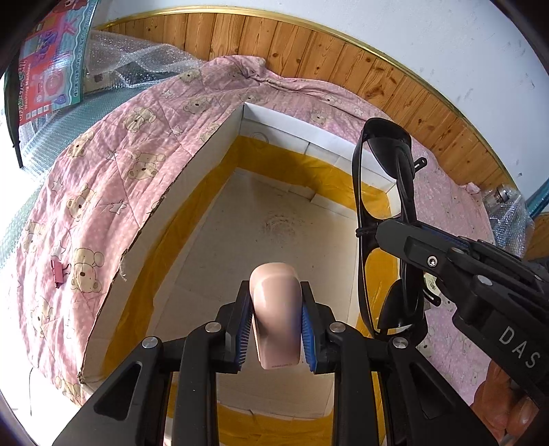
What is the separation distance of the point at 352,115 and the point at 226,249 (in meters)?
0.521

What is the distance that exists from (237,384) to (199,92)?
0.533 m

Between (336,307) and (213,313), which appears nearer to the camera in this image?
(213,313)

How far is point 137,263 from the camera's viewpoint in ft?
0.396

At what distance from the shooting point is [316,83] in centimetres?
46.0

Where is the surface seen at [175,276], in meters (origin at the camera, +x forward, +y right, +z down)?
(0.215, -0.111, 0.050)

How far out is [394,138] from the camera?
11.2 centimetres

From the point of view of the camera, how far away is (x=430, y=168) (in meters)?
0.517

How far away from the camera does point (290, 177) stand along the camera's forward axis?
291mm

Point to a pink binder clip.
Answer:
(59, 271)

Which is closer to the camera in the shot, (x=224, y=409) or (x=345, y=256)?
(x=224, y=409)

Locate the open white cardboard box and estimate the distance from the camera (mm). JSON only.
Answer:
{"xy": [261, 206], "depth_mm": 294}

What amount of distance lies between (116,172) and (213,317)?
26.3cm

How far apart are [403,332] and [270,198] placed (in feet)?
0.810

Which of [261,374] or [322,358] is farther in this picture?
[261,374]

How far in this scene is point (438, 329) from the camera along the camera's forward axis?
269 millimetres

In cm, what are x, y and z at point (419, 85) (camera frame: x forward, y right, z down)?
(37.8, 40.7, -41.2)

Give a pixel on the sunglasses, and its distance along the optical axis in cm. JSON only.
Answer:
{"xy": [388, 154], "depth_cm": 10.7}

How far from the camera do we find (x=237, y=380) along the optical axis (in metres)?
0.185

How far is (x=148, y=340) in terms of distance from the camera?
0.065 metres
